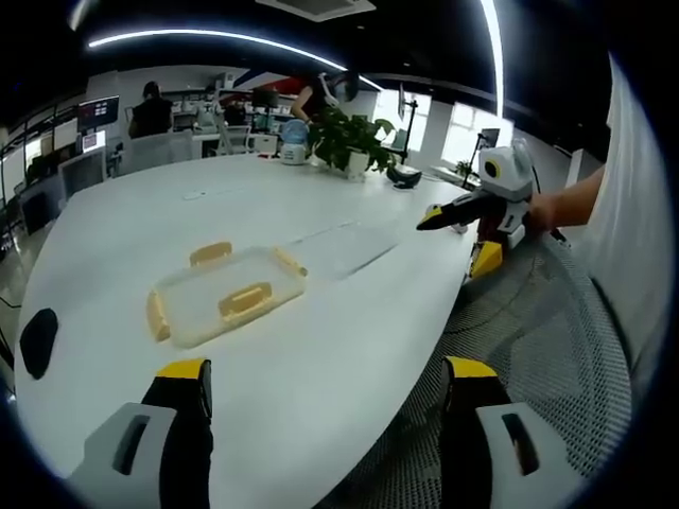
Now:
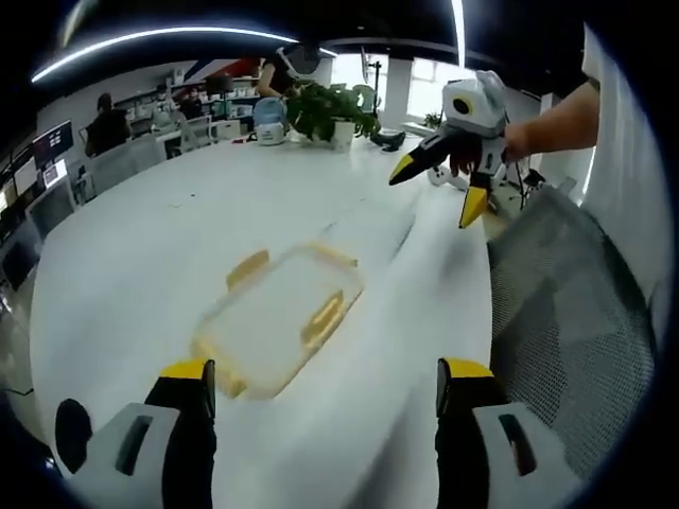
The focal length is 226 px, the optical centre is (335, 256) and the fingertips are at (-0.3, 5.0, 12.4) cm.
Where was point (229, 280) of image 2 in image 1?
[193, 258]
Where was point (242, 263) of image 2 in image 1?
[206, 247]
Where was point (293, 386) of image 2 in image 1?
[206, 347]
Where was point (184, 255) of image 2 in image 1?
[175, 236]
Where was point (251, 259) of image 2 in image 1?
[215, 246]
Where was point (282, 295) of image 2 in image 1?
[230, 281]
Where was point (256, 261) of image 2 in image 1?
[219, 249]
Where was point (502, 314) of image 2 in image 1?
[452, 347]
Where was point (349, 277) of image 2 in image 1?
[292, 281]
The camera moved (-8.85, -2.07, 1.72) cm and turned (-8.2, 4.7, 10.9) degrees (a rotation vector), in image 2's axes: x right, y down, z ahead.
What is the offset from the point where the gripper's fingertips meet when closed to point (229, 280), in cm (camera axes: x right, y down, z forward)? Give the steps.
In image 1: (193, 258)
Lens distortion: too large to triangulate
Depth by eye ≈ 20.3 cm
Right of the camera ≈ -10.4 cm
Down from the camera ≈ 2.3 cm
From the fingertips = (right, down, depth) − fingertips = (-10.4, 2.3, 20.3) − (-0.3, 5.0, 12.4) = (-10.1, -2.7, 7.9) cm
If I closed now, would that point be between the fingertips? no
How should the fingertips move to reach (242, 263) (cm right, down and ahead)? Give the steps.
In image 1: (206, 247)
Lens distortion: too large to triangulate
Depth by eye ≈ 21.3 cm
Right of the camera ≈ -9.4 cm
Down from the camera ≈ 0.7 cm
From the fingertips = (right, down, depth) − fingertips = (-9.4, 0.7, 21.3) − (-0.3, 5.0, 12.4) = (-9.1, -4.3, 8.9) cm
If I closed now, would that point be between the fingertips? no
